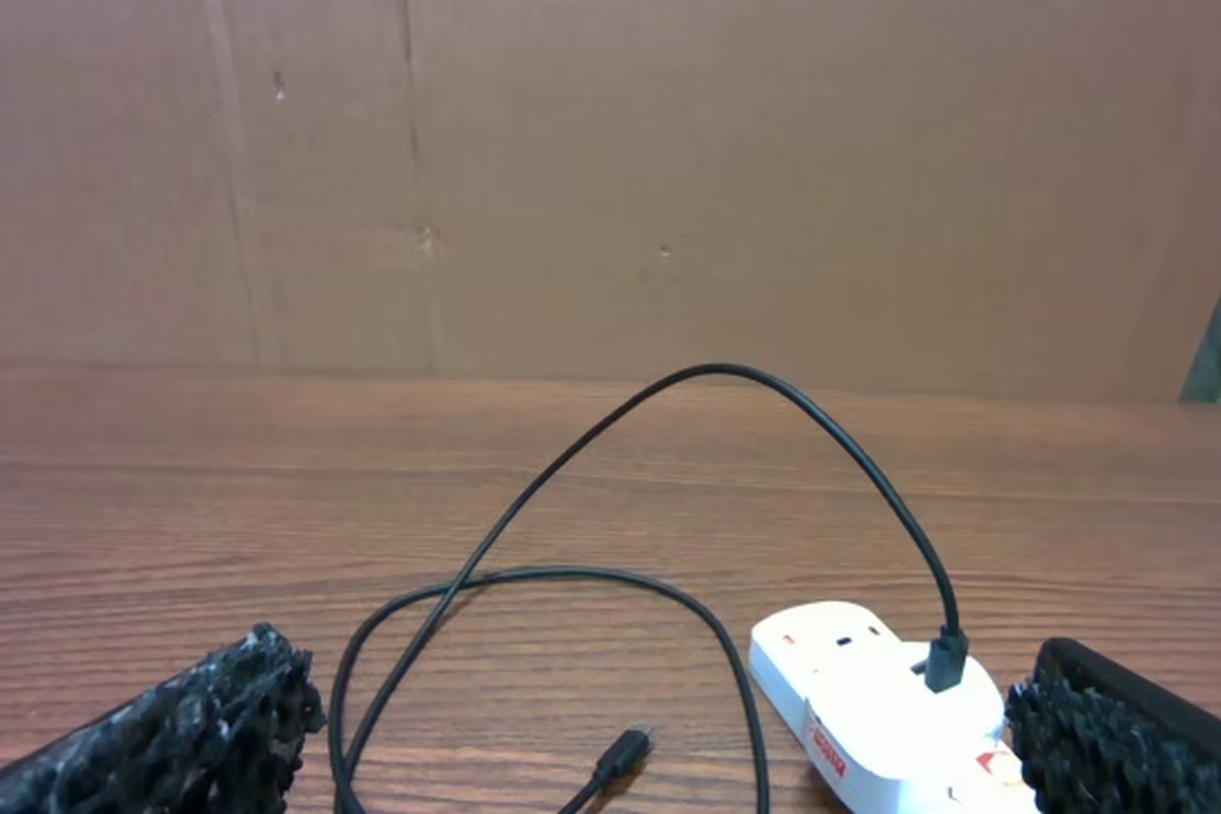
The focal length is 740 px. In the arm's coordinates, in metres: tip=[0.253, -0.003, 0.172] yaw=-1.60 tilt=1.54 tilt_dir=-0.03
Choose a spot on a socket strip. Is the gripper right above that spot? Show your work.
Socket strip: at (887, 713)
Going straight down, the gripper lands: below the image
Offset right in the image ≈ 0.079 m
Offset up in the image ≈ 0.110 m
Image right, in the arm's axes = (cos(yaw), sin(yaw)) = (cos(-1.60), sin(-1.60)) = (-0.029, -1.000)
Image up, in the arm's axes = (-sin(yaw), cos(yaw)) = (1.000, -0.029)
Move = offset right * image right + offset up * image up = 0.079 * (-0.029, -1.000) + 0.110 * (1.000, -0.029) = (0.108, -0.082) m
Target = tip + move = (0.253, -0.003) + (0.108, -0.082) = (0.361, -0.085) m
Length of the move = sqrt(0.108^2 + (-0.082)^2) = 0.136 m
Lined up (within 0.02 m)? 0.136 >= 0.02, so no
